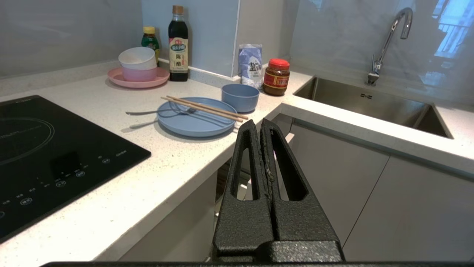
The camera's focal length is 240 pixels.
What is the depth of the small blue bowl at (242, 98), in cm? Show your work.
Real span ≈ 10.9 cm
Edge pixels: (221, 94), (257, 102)
Apparent span = sqrt((257 - 221)^2 + (102 - 94)^2) = 37 px
Depth = focal length * real span / apparent span = 240 * 10.9 / 37 = 70.7 cm
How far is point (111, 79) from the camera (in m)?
0.753
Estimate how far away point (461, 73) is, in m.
0.996
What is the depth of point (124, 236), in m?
0.326
